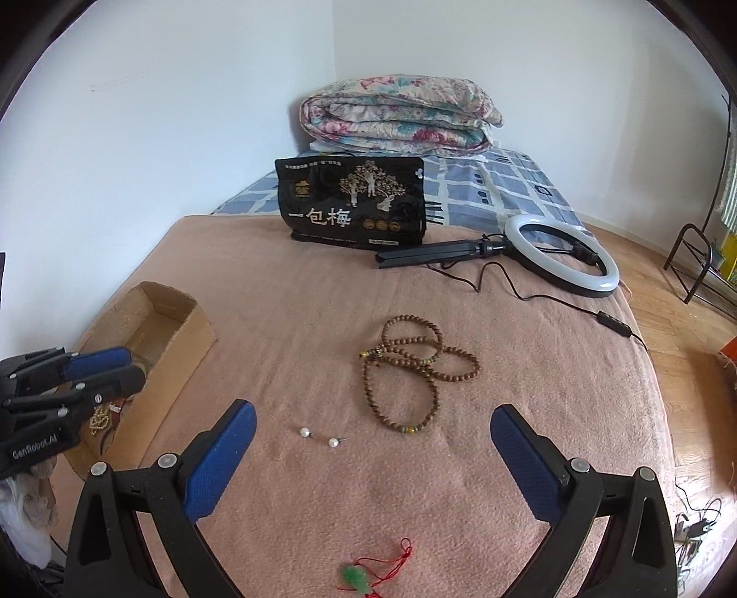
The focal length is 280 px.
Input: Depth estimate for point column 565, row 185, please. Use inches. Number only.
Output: 46.4
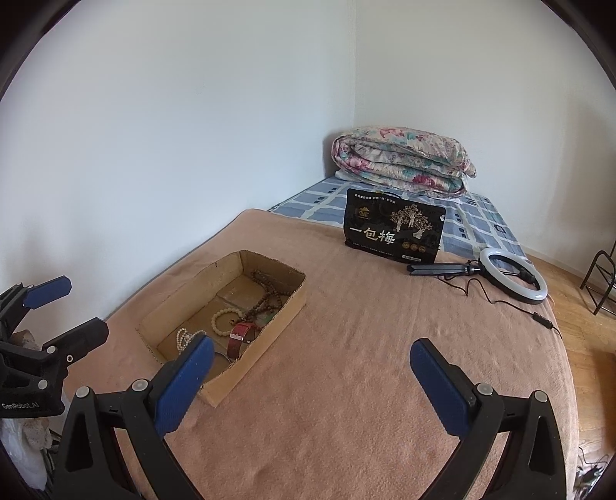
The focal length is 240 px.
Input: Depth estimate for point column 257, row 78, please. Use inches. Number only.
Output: 22.4
